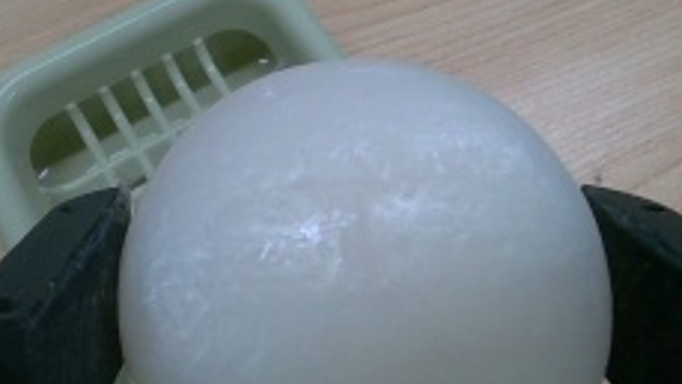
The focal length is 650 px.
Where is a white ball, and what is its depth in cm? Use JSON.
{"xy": [367, 299], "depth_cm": 7.0}
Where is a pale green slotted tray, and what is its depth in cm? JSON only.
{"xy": [84, 114], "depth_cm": 15.6}
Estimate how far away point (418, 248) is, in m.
0.071
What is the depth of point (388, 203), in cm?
7.3
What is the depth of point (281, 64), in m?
0.159
